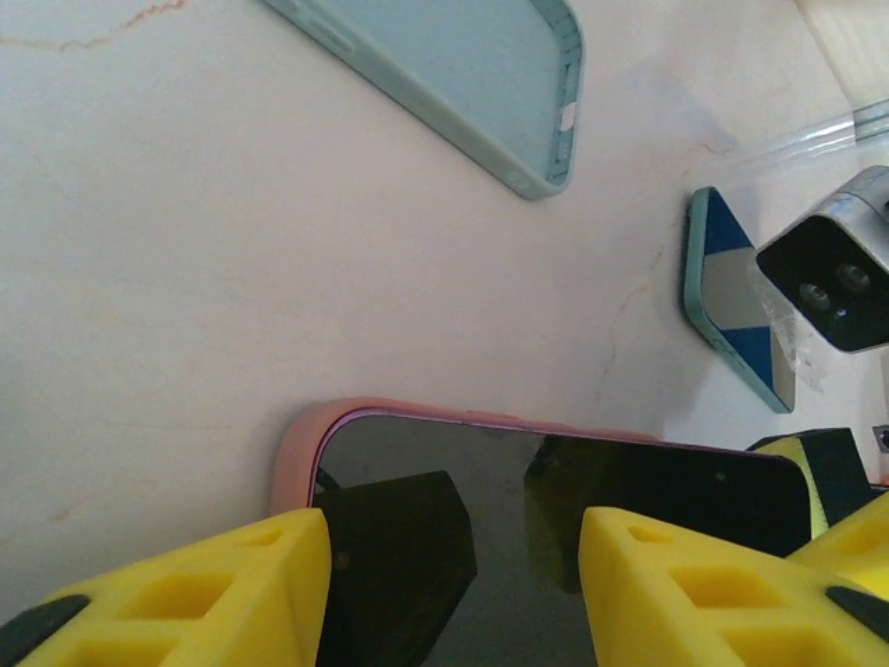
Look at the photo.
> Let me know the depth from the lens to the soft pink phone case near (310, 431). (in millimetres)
I'd say 103 mm.
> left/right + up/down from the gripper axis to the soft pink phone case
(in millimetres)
I'd say 27 mm to the left and 11 mm up.
